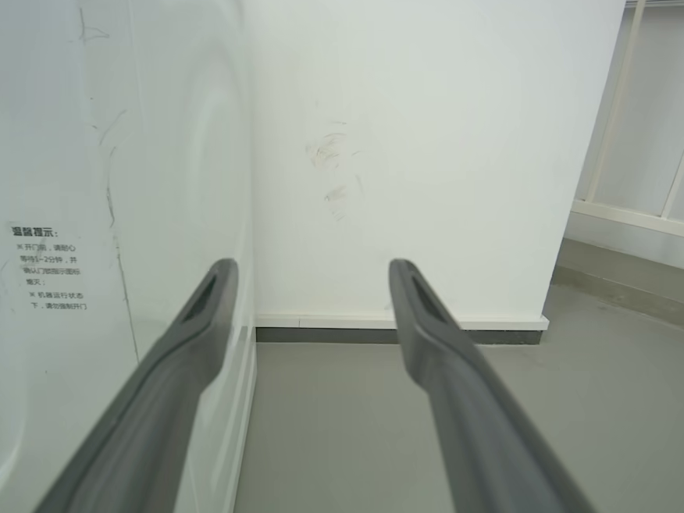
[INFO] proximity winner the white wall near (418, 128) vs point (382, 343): white wall near (418, 128)
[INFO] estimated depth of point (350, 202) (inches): 33
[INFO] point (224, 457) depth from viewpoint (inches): 19
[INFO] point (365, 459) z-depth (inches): 26
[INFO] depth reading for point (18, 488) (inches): 10
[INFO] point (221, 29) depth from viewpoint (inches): 16
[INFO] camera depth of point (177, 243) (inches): 11
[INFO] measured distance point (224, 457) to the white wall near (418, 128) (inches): 26
